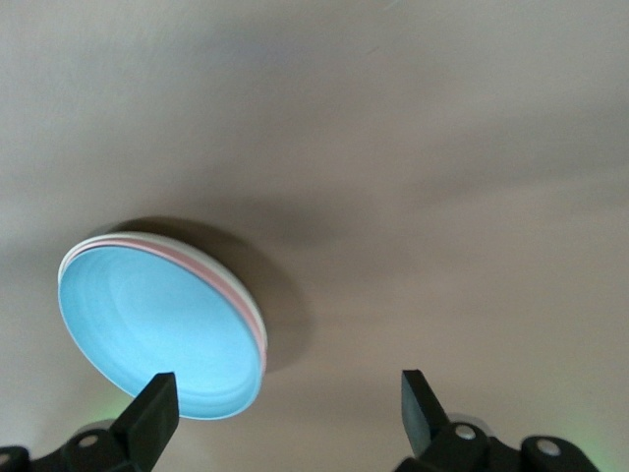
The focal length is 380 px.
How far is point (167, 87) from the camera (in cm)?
24.8
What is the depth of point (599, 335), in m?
0.294
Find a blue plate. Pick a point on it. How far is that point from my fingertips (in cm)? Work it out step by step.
Where the fingertips would meet: at (291, 376), depth ≈ 16.4 cm
Blue plate: at (141, 315), depth ≈ 35.6 cm
Ahead = object depth − fingertip depth = 35.6 − 16.4 = 19.2 cm
Right of the fingertips ≈ -15.5 cm
Down from the fingertips ≈ 1.3 cm
Total distance = √(ahead² + right² + down²) = √(19.2² + (-15.5)² + 1.3²) = 24.7 cm
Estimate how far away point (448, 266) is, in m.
0.286
